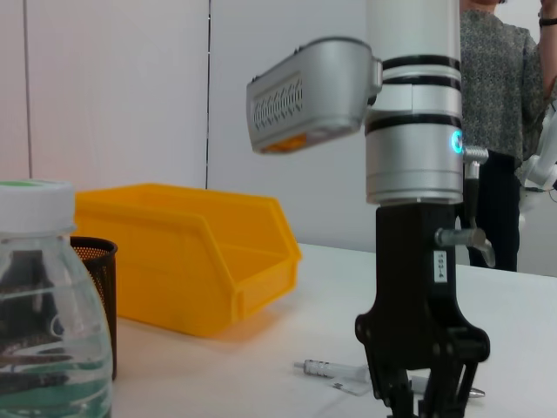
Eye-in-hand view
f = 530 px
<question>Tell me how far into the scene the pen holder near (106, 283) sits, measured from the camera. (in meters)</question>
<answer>~0.397 m</answer>
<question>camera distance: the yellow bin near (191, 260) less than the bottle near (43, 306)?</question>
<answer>no</answer>
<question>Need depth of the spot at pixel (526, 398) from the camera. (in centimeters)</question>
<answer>~42.0 cm</answer>
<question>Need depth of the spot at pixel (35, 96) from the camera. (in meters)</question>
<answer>~0.592 m</answer>
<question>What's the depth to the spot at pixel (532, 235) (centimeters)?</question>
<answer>~224.4 cm</answer>
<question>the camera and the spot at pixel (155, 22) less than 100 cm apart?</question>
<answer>yes</answer>
